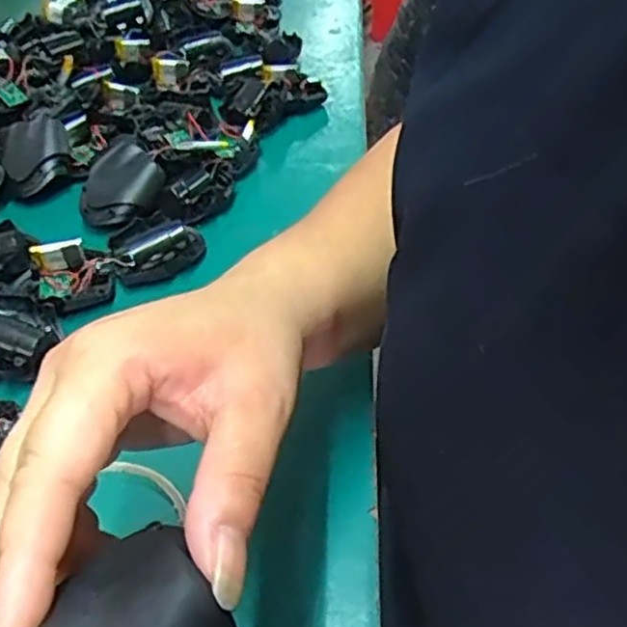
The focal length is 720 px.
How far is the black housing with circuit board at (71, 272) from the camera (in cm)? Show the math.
Edge pixels: (35, 283), (113, 268)
True size ≈ 5.0 cm
Apparent size = √((113 - 35)² + (283 - 268)²) = 79 px
Depth = focal length · true size / apparent size = 720 · 5.0 / 79 = 45.6 cm
